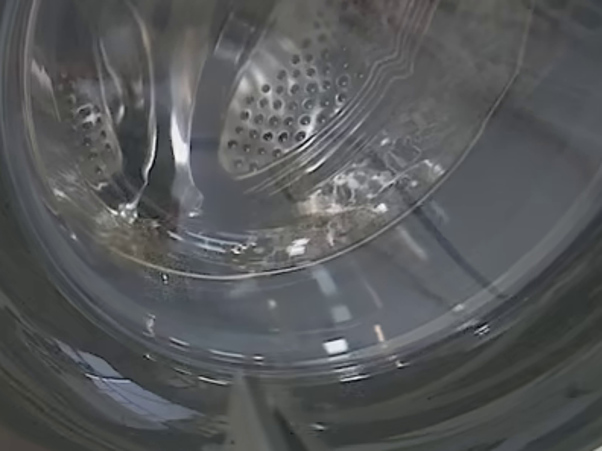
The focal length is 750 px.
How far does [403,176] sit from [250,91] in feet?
0.304

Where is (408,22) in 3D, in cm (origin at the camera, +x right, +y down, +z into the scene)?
(4.3, -8.9, 35.9)

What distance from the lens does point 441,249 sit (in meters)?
0.411

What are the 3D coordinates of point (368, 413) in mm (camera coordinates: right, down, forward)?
(33, 97, 400)

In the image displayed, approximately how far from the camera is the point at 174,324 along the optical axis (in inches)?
14.29

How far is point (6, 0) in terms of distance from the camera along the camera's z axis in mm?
265

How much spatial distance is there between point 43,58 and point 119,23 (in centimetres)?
3.5

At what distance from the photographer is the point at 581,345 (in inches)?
16.45

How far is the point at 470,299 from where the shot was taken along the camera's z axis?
1.359 feet

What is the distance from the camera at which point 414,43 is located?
14.40 inches

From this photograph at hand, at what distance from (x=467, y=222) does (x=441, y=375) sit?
8.0cm

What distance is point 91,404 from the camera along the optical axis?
1.117 feet

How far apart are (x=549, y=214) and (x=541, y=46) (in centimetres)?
8.1

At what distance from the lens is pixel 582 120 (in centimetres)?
38.9

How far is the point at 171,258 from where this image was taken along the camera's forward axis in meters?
0.364

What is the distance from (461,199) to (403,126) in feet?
0.168

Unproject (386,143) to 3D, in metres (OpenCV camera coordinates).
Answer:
(0.038, -0.039, 0.387)
